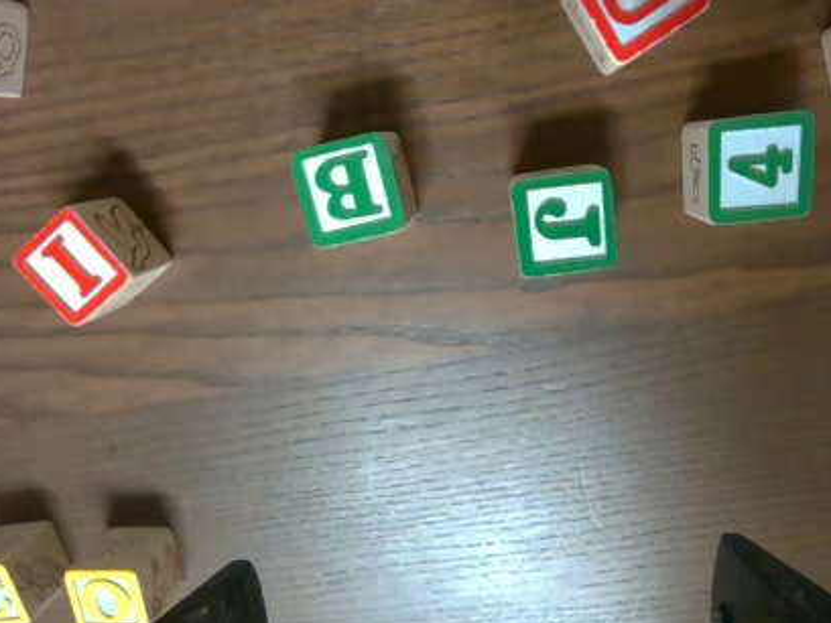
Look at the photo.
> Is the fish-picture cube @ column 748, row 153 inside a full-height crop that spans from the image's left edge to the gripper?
no
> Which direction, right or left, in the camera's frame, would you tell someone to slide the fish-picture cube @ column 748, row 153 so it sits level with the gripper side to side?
left
